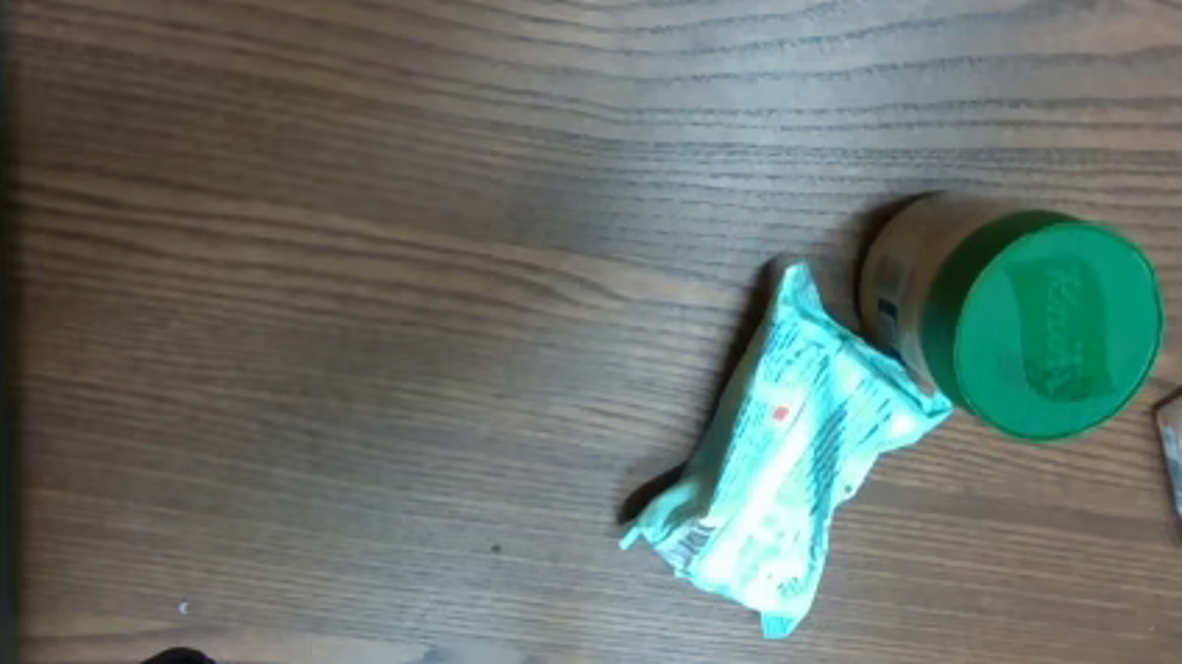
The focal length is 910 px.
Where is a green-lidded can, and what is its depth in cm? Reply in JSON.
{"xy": [1013, 302], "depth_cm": 25.4}
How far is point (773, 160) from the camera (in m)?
0.318
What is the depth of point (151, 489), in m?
0.324
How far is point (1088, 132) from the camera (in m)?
0.329
